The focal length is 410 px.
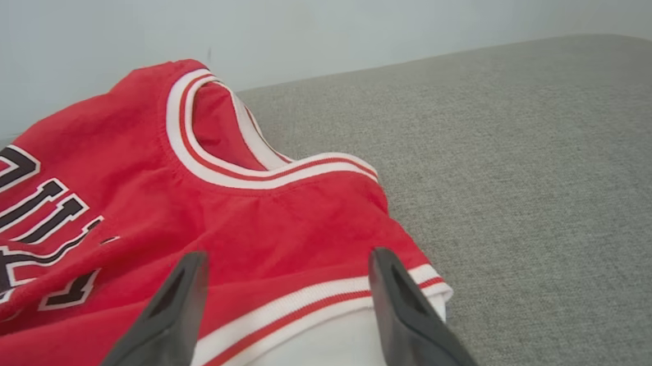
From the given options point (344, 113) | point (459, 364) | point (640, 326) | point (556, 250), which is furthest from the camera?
point (344, 113)

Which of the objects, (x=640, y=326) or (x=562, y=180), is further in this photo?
(x=562, y=180)

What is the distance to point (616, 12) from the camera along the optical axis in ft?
1.686

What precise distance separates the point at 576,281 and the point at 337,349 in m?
0.093

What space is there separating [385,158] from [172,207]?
119mm

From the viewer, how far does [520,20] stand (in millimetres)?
517

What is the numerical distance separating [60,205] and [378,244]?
0.162 meters

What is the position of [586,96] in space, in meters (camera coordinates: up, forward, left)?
(0.055, 0.282, -0.170)

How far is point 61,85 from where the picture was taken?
0.529 meters

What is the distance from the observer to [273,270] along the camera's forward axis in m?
0.155

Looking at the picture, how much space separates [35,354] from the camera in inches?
5.02

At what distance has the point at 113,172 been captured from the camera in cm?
21.4

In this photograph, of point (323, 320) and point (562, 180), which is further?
point (562, 180)

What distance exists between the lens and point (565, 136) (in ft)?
0.779

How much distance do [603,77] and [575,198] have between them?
0.542ft

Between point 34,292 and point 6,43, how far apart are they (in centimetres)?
49.8

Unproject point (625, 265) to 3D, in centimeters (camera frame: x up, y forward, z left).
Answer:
(-3.1, 15.3, -11.3)

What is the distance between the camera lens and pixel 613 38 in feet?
1.301

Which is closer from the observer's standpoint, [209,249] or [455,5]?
[209,249]

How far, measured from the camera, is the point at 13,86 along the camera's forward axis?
52.5 cm

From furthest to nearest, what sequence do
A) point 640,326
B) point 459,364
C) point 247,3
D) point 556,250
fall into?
point 247,3
point 556,250
point 640,326
point 459,364

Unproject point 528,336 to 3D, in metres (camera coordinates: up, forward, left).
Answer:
(-0.052, 0.133, -0.069)

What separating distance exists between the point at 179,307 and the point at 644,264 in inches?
6.58
